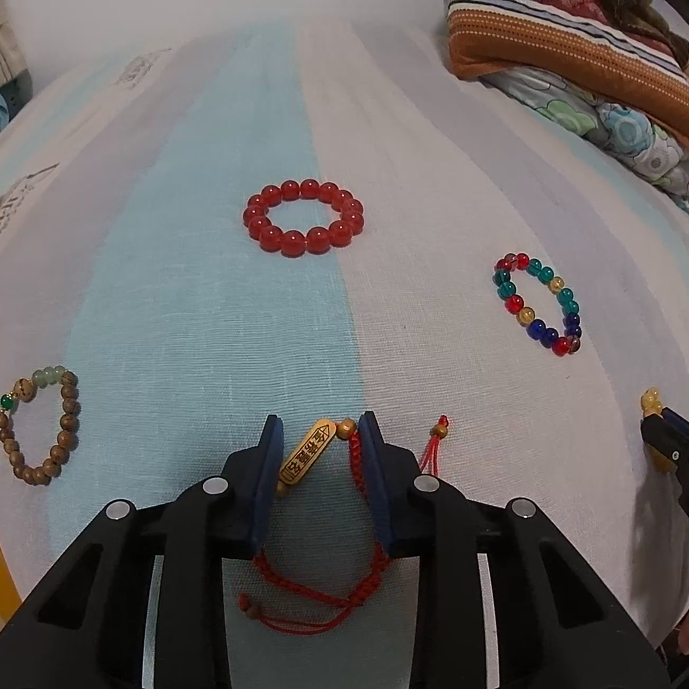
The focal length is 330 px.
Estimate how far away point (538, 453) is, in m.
0.117
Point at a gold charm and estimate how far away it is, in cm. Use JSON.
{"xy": [314, 443], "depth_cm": 11.6}
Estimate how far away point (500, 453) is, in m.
0.118
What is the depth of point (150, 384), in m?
0.128
